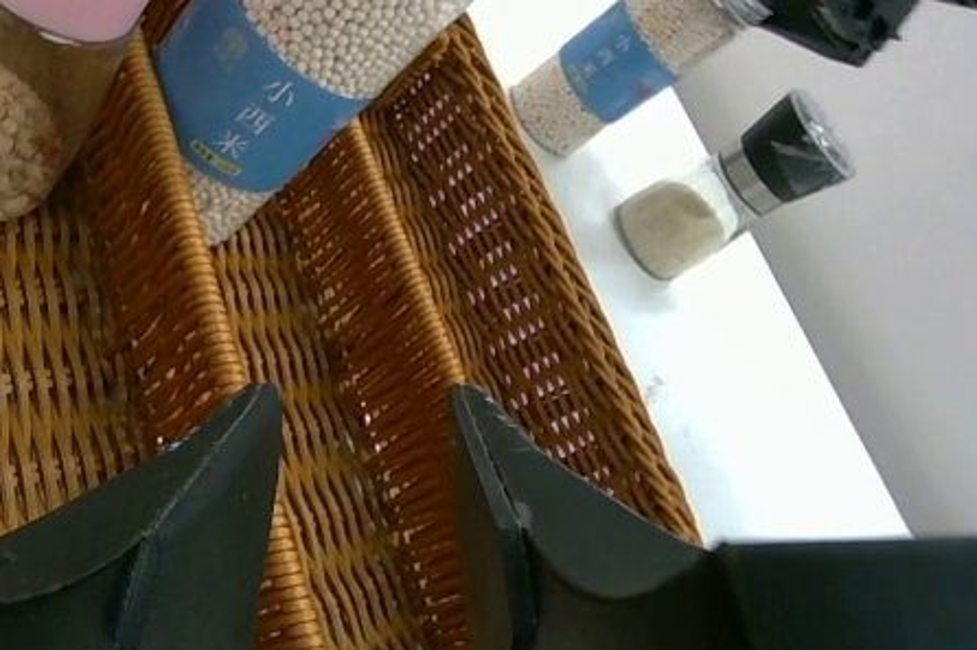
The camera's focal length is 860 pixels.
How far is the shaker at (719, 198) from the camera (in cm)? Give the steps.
True span ≈ 13.4 cm
Opposite edges: (631, 254), (829, 129)
Apparent span = √((829 - 631)² + (254 - 129)²) = 234 px
Depth = focal length × true span / apparent span = 860 × 13.4 / 234 = 49.2 cm
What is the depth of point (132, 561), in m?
0.07
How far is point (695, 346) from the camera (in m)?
0.56
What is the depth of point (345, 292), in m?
0.31
